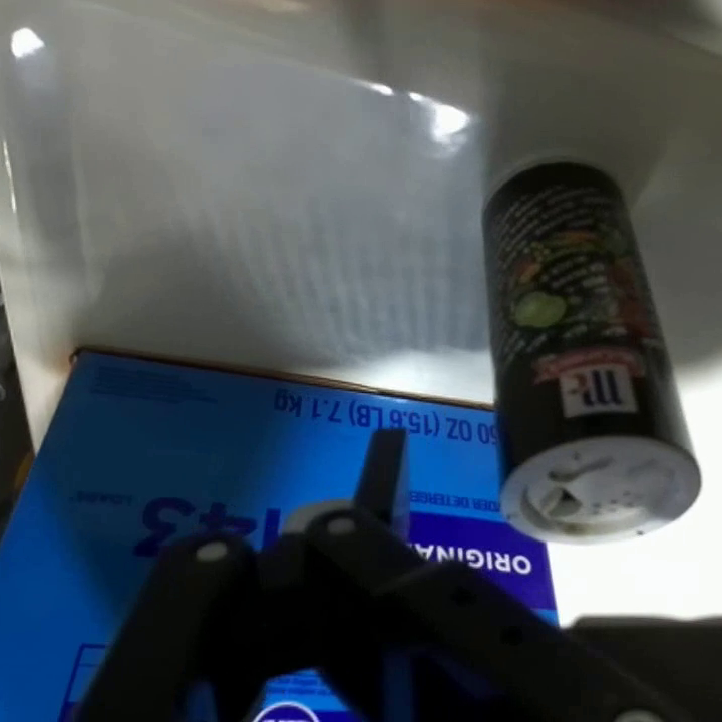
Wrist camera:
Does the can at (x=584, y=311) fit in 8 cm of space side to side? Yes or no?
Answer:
yes
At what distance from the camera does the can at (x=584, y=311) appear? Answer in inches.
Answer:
The can at (x=584, y=311) sits about 6.2 in away.
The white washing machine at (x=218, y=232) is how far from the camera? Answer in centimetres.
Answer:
About 20.8 cm from the camera.
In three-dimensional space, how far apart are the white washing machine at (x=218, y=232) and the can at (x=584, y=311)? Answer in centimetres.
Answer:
Close to 11.1 cm.
